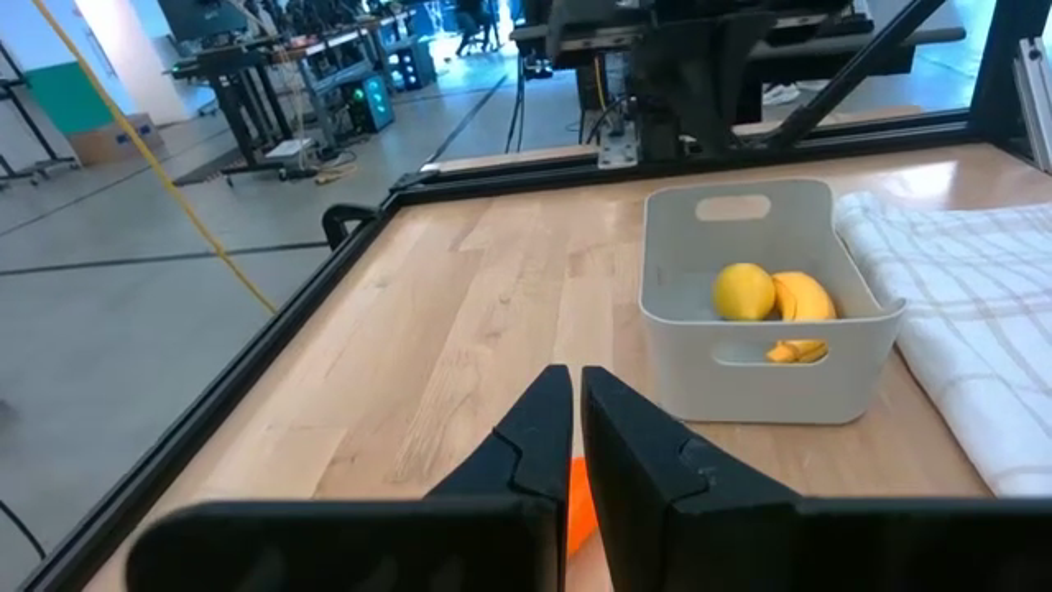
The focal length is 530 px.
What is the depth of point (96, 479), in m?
1.653
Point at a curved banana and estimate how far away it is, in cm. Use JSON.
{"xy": [801, 296], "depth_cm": 36.4}
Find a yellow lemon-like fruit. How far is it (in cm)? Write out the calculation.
Pixel: (743, 286)
Endpoints: (712, 291), (775, 291)
Size in the image = 775 - 712 = 63 px
True size ≈ 4.2 cm
Depth = focal length · true size / size in the image = 530 · 4.2 / 63 = 35.3 cm
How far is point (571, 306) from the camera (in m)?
0.463
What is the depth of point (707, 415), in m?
0.321
